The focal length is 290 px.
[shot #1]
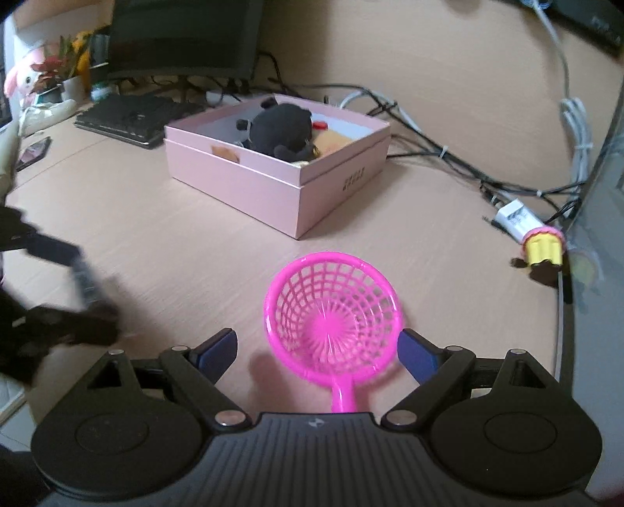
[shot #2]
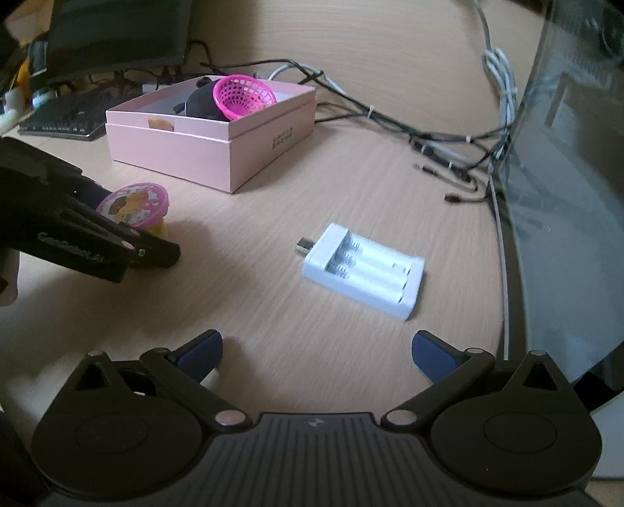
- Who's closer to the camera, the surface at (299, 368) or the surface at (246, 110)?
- The surface at (299, 368), I think.
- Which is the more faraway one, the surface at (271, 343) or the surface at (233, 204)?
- Probably the surface at (233, 204).
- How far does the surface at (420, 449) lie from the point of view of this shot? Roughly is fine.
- Looks like 0.05 m.
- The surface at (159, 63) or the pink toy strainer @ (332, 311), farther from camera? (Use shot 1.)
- It's the surface at (159, 63).
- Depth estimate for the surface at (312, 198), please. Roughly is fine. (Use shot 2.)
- The surface at (312, 198) sits about 0.27 m away.
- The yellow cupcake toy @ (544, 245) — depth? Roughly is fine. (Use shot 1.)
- I'd estimate 0.24 m.
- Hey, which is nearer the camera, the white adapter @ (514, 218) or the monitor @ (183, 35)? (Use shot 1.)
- It looks like the white adapter is nearer.
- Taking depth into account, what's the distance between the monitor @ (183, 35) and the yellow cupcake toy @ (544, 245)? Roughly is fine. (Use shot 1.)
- Estimated: 0.72 m.
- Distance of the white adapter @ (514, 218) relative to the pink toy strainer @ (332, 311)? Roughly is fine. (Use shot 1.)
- approx 0.28 m
